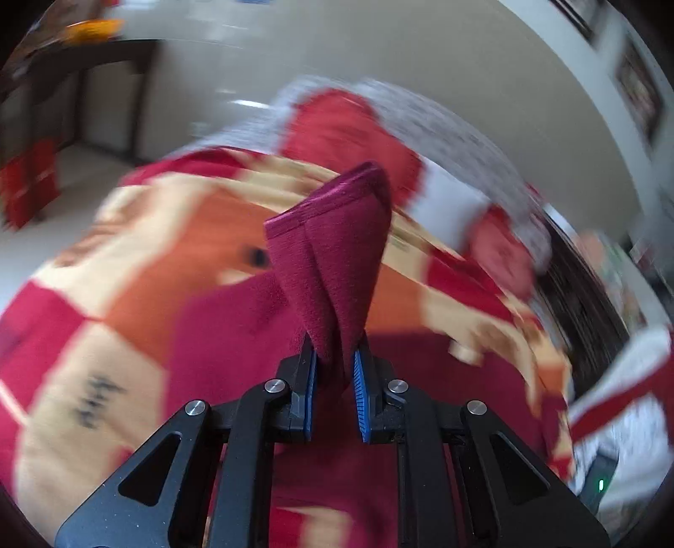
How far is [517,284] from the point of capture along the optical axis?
0.81m

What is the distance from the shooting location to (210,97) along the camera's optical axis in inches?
38.64

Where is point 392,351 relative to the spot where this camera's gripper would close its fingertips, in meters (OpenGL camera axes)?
(0.070, -0.053, -0.161)

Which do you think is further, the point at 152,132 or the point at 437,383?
the point at 152,132

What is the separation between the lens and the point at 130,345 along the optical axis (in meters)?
0.17

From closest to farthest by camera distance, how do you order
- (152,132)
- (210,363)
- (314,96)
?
(210,363) < (314,96) < (152,132)

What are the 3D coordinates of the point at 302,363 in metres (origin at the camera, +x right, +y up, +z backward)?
(-0.011, -0.032, -0.089)

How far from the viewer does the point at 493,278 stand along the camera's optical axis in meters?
0.81

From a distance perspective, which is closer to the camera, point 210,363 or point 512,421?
point 210,363

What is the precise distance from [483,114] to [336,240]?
126.2cm

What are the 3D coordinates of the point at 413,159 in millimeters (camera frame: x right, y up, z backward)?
(243, 356, -713)

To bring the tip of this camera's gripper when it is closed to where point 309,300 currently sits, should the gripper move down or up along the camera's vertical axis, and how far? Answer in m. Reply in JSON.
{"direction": "up", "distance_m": 0.027}

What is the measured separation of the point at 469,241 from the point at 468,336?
623 millimetres

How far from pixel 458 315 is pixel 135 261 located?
18.24 inches

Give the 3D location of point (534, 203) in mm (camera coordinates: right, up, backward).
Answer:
(934, 336, -903)

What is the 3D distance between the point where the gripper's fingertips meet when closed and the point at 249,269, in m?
0.19

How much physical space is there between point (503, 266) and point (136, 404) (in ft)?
3.43

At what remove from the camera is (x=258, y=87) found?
3.131ft

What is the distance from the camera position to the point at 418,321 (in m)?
0.34

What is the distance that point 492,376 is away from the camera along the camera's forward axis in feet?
1.04

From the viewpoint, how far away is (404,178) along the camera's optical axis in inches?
27.43

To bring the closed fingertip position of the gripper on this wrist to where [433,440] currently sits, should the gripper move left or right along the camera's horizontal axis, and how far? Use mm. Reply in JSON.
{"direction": "right", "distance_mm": 26}

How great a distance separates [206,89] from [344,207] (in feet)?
4.72

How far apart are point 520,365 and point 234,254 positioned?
0.53m

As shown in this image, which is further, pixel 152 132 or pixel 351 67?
pixel 152 132

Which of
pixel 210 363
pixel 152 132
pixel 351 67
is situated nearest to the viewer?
pixel 210 363

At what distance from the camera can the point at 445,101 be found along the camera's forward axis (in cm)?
86.3
